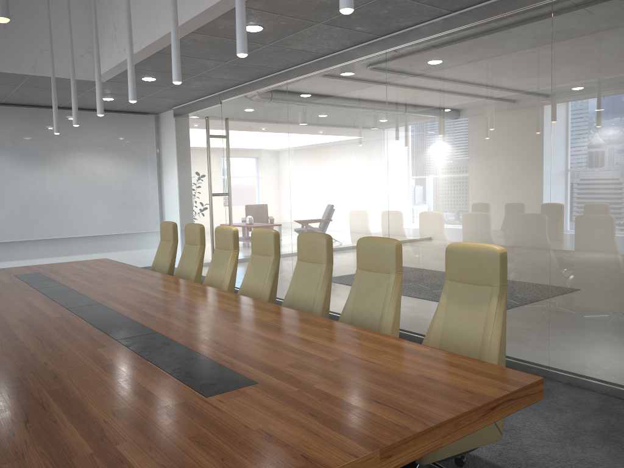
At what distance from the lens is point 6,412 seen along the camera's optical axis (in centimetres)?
223

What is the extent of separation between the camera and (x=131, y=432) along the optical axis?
6.57 ft

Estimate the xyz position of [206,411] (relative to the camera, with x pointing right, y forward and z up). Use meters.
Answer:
(-0.43, 2.19, -0.72)

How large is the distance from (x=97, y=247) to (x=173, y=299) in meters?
7.42

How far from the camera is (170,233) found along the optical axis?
23.3 ft

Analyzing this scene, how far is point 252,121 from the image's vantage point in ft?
28.3

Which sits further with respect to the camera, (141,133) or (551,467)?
(141,133)

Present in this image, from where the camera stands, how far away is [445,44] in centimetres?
557

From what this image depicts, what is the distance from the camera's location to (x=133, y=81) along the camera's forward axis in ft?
16.3

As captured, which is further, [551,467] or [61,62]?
[61,62]

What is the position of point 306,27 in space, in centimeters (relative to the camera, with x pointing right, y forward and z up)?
(-6, 575, 220)

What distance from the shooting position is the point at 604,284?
4.47 m

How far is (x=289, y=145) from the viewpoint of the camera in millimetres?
7889

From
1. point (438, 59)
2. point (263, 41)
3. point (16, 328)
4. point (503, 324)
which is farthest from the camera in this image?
point (263, 41)

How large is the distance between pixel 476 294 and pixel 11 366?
2705 millimetres

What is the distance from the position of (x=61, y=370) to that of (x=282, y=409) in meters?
1.28

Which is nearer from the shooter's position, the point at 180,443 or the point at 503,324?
the point at 180,443

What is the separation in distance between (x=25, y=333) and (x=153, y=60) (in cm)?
454

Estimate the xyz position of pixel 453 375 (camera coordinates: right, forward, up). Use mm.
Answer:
(662, 2524, -659)

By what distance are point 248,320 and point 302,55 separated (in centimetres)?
436

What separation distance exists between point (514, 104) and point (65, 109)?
8.88 metres

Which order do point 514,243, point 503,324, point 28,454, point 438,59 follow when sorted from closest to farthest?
point 28,454
point 503,324
point 514,243
point 438,59

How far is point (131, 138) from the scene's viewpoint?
11.3 meters
